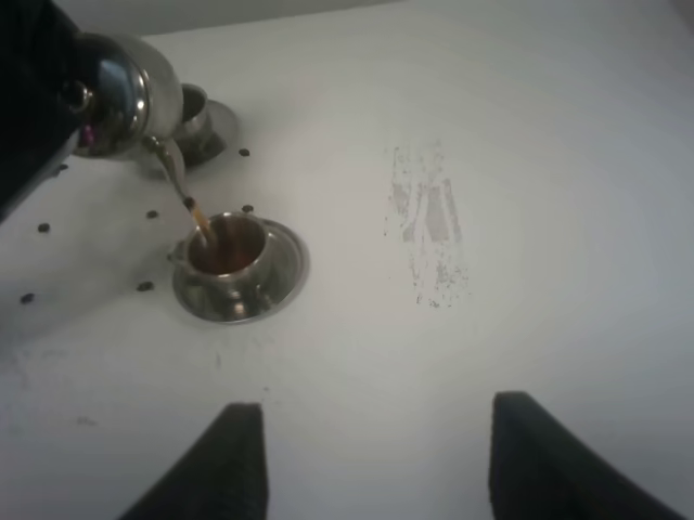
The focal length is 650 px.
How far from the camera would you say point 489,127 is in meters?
0.54

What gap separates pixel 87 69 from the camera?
336mm

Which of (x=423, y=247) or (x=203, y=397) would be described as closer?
(x=203, y=397)

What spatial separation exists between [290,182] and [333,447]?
232mm

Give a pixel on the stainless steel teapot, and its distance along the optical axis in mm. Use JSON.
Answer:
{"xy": [114, 91], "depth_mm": 342}

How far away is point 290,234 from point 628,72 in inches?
12.76

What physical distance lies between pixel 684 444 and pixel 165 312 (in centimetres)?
33.1

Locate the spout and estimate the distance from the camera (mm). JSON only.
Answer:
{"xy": [171, 169], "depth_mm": 400}

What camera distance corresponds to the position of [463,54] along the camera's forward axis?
61.0 centimetres

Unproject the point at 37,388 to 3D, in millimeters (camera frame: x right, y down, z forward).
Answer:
(-200, 81, 431)

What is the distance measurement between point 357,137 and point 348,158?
0.091 ft

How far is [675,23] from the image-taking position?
0.60m

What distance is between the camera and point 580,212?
1.540 feet

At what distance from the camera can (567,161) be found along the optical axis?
0.50 m

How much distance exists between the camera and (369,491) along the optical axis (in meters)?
0.36

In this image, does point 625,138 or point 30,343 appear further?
point 625,138

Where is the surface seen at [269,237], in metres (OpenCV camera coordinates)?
(-0.051, -0.018, 0.439)

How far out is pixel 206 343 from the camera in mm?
437

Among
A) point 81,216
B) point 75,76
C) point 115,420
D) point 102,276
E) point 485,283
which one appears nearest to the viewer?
point 75,76
